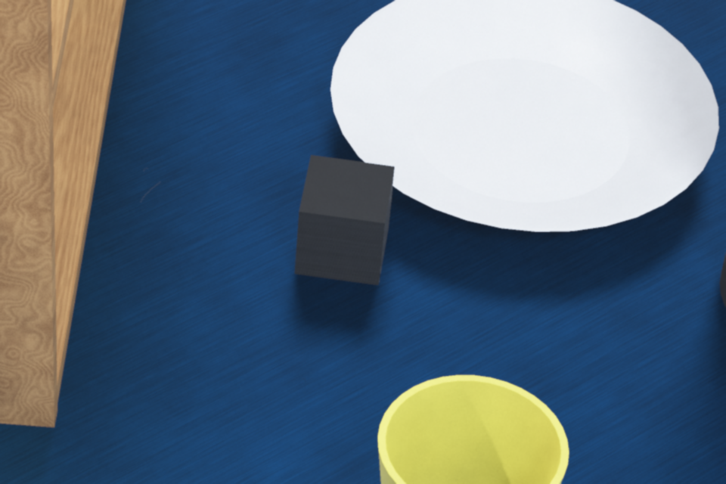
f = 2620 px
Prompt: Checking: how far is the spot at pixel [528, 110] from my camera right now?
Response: Roughly 134 cm.

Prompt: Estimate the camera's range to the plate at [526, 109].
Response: 134 cm or so.

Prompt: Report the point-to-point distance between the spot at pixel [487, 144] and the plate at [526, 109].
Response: Straight line: 4 cm.

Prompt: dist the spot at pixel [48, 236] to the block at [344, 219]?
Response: ~18 cm

